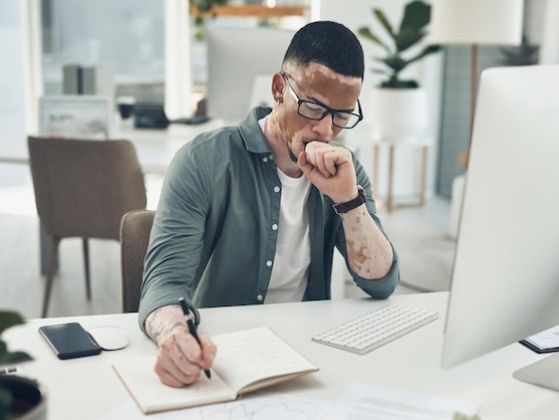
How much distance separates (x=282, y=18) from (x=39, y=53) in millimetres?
2363

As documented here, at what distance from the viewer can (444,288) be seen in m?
3.96

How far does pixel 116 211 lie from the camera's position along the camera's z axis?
9.69 ft

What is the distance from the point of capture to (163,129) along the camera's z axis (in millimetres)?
4021

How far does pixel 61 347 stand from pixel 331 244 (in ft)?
2.28

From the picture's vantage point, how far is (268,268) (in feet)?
5.58

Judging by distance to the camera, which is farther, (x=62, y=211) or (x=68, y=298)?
(x=68, y=298)

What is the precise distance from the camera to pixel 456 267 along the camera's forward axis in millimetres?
1029

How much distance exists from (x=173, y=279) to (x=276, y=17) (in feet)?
19.3

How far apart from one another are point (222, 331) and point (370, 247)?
384mm

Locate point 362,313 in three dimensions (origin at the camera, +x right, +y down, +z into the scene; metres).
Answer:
(0.17, 0.21, 1.56)

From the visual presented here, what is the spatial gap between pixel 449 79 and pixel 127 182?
3.70 metres

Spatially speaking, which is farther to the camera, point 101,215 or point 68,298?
point 68,298

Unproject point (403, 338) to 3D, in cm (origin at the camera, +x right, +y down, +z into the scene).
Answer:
(23, 24, 144)

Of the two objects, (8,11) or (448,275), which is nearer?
(448,275)

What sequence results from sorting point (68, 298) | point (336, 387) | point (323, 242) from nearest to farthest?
point (336, 387)
point (323, 242)
point (68, 298)

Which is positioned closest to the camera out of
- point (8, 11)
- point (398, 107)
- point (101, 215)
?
point (101, 215)

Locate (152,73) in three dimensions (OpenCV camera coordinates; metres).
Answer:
(-1.14, -1.21, 6.92)

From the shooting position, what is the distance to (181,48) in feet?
22.5

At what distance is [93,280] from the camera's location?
13.1ft

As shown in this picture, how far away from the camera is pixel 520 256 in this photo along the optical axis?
1.11 metres

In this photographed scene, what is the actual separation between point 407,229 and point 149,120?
1.98 m

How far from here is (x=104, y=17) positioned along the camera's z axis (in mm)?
6718
